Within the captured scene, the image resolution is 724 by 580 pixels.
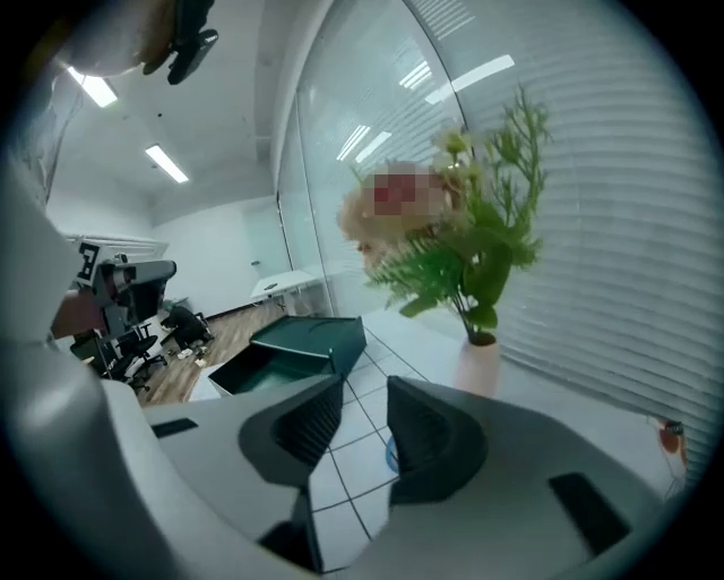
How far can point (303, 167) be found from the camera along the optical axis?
1076 mm

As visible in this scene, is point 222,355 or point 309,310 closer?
point 222,355

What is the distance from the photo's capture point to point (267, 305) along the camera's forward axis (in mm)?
3928

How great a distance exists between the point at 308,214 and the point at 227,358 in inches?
83.83

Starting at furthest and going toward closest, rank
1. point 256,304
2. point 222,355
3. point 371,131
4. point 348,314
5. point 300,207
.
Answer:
point 256,304, point 222,355, point 300,207, point 348,314, point 371,131

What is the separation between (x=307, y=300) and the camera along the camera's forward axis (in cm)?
277.3

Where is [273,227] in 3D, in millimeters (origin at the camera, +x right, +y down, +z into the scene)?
(-2235, -1572, 3765)

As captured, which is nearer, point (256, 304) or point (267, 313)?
point (267, 313)

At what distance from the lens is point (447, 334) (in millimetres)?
403

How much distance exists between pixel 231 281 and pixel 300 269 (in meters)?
2.416

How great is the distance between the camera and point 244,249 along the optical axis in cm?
355.0

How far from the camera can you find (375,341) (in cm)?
42.9

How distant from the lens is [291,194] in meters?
1.806

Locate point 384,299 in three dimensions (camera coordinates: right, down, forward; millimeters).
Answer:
(79, 34, 657)

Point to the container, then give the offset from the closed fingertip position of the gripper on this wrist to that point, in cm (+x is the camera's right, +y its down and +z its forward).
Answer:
(296,349), offset (-12.3, 6.1, 20.3)

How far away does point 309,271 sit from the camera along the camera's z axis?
1893 millimetres

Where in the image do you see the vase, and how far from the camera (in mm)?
(482, 364), 154 mm

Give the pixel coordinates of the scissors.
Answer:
(391, 454)

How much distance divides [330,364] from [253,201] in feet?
15.374

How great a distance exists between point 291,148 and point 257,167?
3.170 metres
